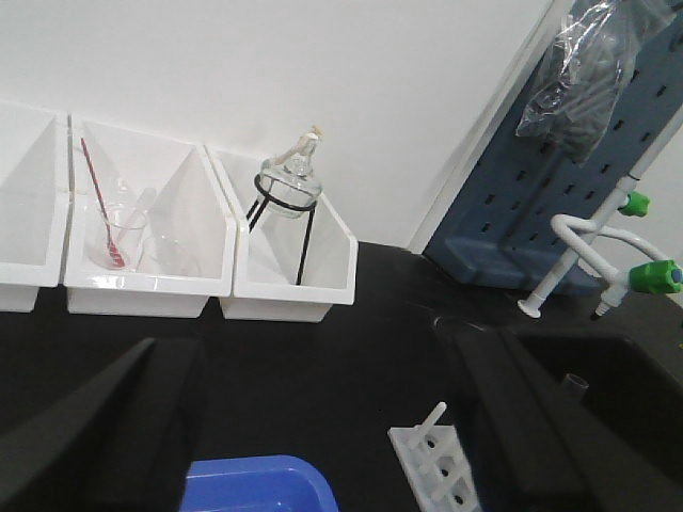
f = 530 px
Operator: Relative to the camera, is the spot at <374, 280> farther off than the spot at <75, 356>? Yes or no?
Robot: Yes
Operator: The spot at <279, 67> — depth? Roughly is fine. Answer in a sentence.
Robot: In this image, the depth of the spot at <279, 67> is roughly 67 centimetres.
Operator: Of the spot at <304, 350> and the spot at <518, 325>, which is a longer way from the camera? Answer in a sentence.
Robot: Checking the spot at <304, 350> against the spot at <518, 325>, the farther from the camera turns out to be the spot at <518, 325>.
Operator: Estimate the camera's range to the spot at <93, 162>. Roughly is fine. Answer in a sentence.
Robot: In camera coordinates, the spot at <93, 162> has a depth of 63 centimetres.
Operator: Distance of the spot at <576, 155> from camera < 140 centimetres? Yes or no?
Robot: Yes
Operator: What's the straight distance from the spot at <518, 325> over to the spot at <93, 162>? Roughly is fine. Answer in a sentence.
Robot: Between the spot at <518, 325> and the spot at <93, 162>, the distance is 69 centimetres.
